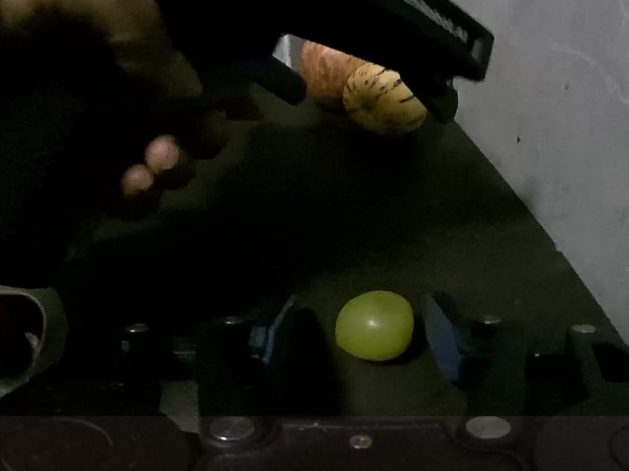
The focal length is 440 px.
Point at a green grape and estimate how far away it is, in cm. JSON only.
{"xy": [376, 323], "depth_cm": 14.5}
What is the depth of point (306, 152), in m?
0.270
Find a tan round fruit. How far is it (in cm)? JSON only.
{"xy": [379, 101], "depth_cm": 25.3}
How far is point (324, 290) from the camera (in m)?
0.183
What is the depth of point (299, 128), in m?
0.295
